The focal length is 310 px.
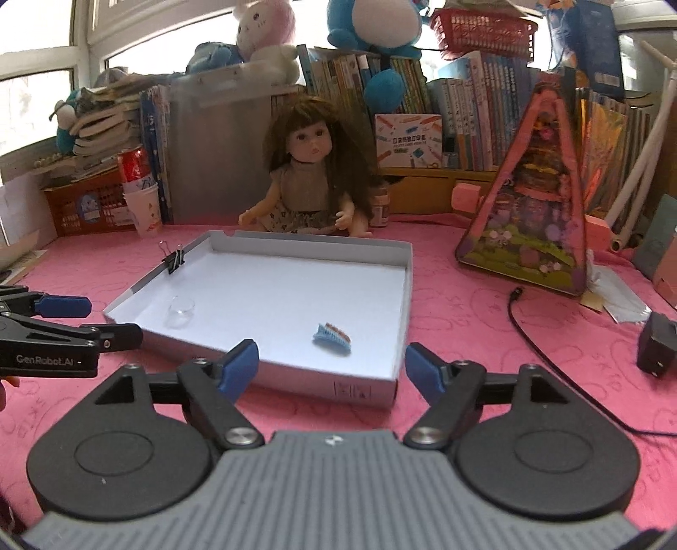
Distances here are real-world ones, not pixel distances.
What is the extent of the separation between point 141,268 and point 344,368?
0.368 metres

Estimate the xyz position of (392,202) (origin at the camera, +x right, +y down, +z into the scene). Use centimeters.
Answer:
(10.4, -11.8, 54.8)

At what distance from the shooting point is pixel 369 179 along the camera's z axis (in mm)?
479

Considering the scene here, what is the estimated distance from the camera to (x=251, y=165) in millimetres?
555

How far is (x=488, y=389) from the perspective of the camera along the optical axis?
8.0cm

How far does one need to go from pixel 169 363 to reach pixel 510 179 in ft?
1.348

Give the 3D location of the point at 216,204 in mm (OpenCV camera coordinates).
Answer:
(-231, -129, 584)

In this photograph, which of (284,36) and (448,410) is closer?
(448,410)

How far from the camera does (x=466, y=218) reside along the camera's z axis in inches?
20.21

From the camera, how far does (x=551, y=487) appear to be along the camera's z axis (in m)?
0.034

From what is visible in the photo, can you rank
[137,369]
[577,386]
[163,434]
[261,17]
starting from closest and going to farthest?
[163,434], [137,369], [577,386], [261,17]

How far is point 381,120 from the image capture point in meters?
0.496

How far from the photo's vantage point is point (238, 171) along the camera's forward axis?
1.844 feet

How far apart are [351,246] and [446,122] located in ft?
0.991

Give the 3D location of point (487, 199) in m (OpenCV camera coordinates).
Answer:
(0.184, -0.083, 0.342)

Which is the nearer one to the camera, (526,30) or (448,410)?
(448,410)

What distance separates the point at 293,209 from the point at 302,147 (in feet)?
0.352

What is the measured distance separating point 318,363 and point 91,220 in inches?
28.17

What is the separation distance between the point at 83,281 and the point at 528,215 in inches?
26.18

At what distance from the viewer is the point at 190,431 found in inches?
2.13

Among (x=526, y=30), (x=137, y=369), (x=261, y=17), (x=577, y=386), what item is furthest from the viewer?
(x=261, y=17)

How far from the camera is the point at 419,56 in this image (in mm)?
512

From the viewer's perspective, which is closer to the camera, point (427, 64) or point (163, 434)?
point (163, 434)
